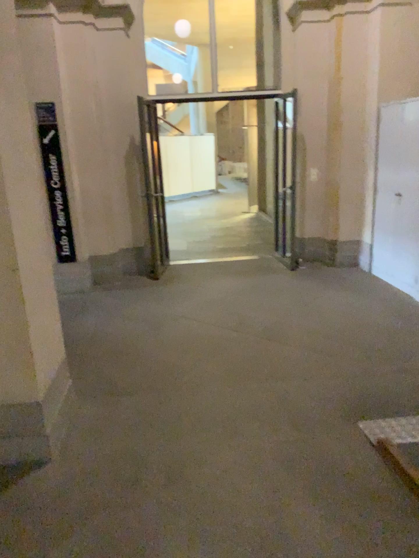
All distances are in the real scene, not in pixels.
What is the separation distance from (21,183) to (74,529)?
1595 mm

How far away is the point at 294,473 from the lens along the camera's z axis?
7.37ft

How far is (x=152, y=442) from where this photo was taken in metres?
2.54

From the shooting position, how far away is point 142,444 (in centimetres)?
252

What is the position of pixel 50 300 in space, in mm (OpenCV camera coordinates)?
(-897, 158, 2611)

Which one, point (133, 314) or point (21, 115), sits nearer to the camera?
point (21, 115)

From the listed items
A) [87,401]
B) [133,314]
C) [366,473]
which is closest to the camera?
[366,473]

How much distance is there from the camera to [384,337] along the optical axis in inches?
146

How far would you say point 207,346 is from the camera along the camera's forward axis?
3734 millimetres

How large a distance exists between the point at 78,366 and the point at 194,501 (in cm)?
170

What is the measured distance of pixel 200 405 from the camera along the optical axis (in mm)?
2881

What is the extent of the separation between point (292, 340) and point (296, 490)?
173 centimetres

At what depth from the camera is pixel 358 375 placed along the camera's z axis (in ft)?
10.3

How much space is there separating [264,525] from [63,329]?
2822 millimetres

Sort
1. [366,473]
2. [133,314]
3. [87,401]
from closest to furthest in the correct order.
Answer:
[366,473]
[87,401]
[133,314]

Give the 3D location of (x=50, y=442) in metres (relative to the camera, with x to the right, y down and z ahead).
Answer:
(-0.83, 0.89, 2.42)

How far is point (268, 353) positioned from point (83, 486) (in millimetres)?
1759

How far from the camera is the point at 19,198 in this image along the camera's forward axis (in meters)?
2.23

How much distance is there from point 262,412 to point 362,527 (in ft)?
3.13

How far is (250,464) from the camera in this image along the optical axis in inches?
91.6

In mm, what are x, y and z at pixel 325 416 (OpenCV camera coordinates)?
(684, 842, 2703)
